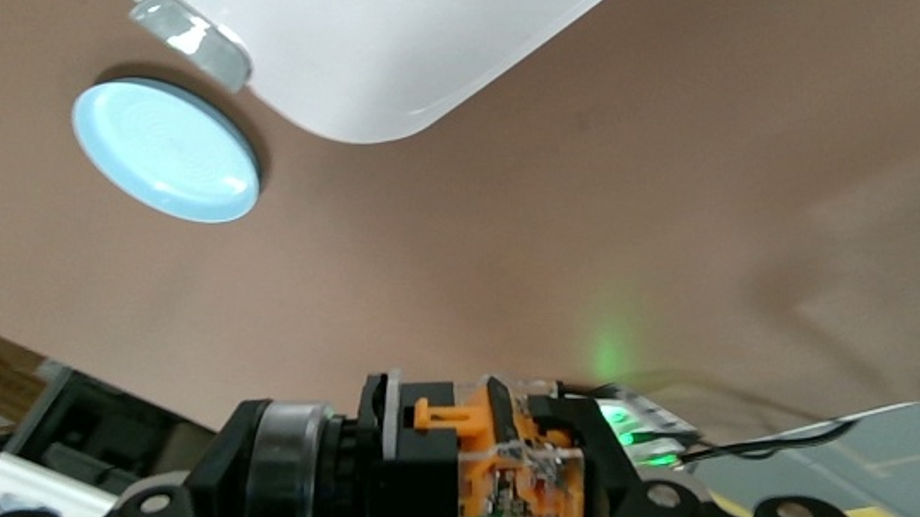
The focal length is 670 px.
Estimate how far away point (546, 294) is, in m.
0.709
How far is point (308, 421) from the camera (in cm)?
13.1
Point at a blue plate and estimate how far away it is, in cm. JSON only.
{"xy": [151, 136], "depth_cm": 65.1}
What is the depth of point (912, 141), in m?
0.482
